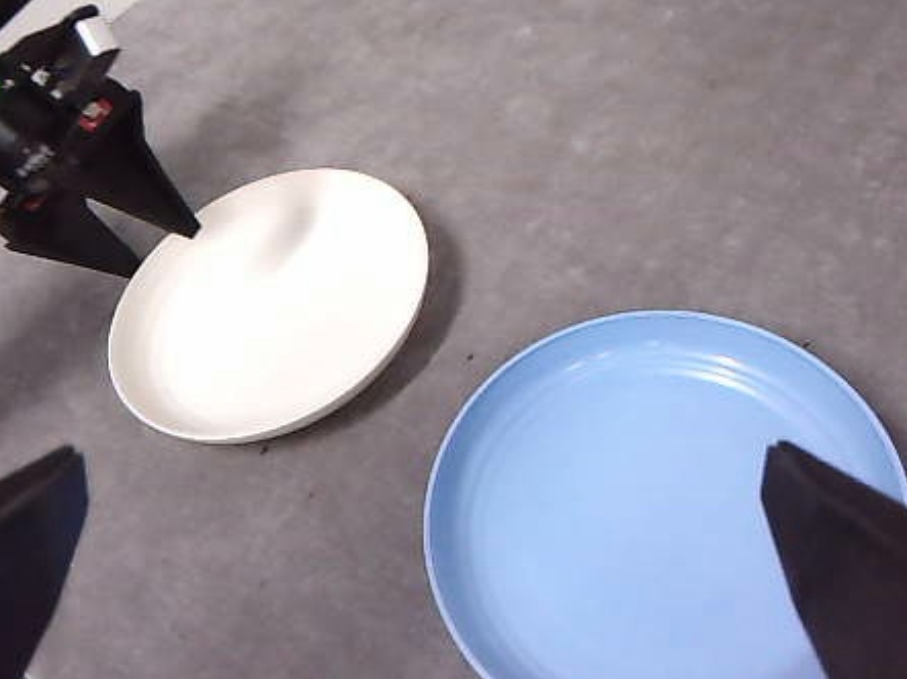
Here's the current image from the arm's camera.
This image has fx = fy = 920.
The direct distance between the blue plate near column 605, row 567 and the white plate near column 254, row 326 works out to 254 millimetres.
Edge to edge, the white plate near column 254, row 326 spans 197 millimetres.
